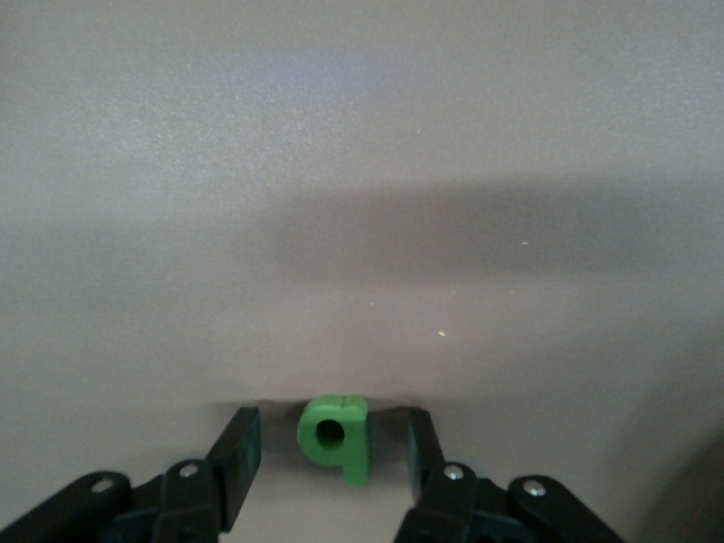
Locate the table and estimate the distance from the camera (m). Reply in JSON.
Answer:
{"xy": [362, 170], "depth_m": 0.139}

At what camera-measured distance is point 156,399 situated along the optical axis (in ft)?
0.527

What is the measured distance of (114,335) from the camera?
0.512 ft

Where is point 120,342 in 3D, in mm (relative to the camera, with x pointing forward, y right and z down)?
(156, -88, 25)

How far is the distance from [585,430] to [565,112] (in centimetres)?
10.8

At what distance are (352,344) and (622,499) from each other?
0.375ft

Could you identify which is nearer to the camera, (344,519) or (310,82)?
(310,82)

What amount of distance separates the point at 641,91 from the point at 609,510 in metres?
0.145

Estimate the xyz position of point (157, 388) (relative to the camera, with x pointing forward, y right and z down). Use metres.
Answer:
(0.160, -0.076, 0.042)

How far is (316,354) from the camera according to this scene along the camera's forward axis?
0.153 meters

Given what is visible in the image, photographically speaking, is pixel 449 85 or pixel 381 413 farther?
pixel 381 413

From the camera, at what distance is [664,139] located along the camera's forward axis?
13.2 centimetres

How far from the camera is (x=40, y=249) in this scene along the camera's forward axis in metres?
0.151

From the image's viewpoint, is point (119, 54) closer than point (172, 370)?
Yes

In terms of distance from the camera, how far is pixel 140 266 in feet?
0.492

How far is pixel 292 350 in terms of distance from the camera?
15.3 centimetres

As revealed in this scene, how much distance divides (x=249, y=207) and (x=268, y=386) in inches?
2.50

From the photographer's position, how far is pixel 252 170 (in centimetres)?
14.1
